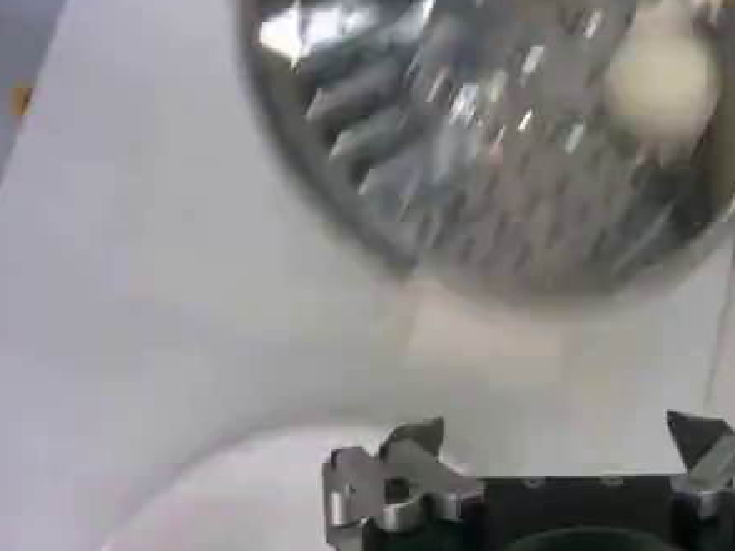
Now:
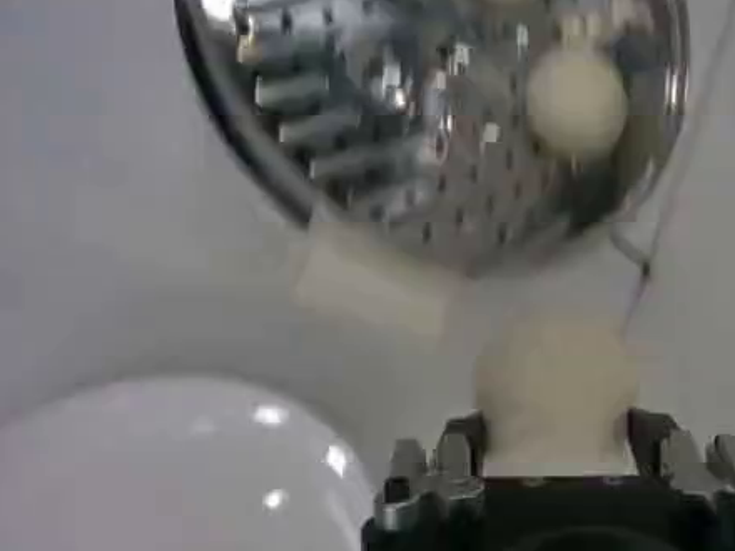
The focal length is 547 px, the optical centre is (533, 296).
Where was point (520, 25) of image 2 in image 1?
[595, 12]
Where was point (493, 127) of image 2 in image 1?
[578, 131]
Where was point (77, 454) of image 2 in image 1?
[220, 509]
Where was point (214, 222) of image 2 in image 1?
[306, 267]
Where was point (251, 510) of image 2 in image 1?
hidden
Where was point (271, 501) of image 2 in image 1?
hidden
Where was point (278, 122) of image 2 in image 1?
[362, 170]
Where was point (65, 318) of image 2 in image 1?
[188, 381]
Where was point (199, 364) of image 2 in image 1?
[313, 408]
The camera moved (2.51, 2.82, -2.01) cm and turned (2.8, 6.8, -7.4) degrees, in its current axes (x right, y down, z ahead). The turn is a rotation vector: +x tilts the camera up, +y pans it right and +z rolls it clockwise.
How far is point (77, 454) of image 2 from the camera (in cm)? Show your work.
Match in image 1: (220, 509)
Lens distortion: too large to triangulate
Depth ≈ 36.4 cm
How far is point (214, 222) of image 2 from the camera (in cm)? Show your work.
Match in image 1: (306, 267)
Lens distortion: small
With the camera's turn undone = (306, 267) rotated by (-2.8, -6.8, 7.4) degrees = (231, 258)
Disparity in y = 258 − 222 = 36 px
Pixels from centre = 258 − 296 = -38 px
Depth = (focal length × move down − pixels from centre × move ahead) / disparity = (547 × 2.82 − (-38) × (-2.01)) / 36 = (1542.54 − 76.38) / 36 = 1466.16 / 36 = 40.7 cm
